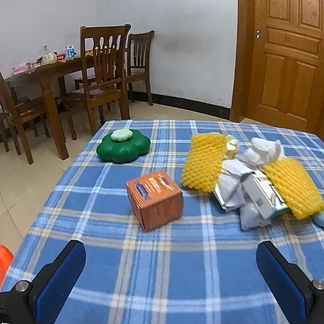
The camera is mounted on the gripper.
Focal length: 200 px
Q1. Please, the length of the green flower-shaped container at 123,146, in cm?
A1. From one end to the other, the green flower-shaped container at 123,146 is roughly 9.6 cm.

Q2. What's the straight distance from the green flower-shaped container at 123,146 over to the blue plaid tablecloth at 175,289, in cm?
A2. The green flower-shaped container at 123,146 and the blue plaid tablecloth at 175,289 sit about 23.6 cm from each other.

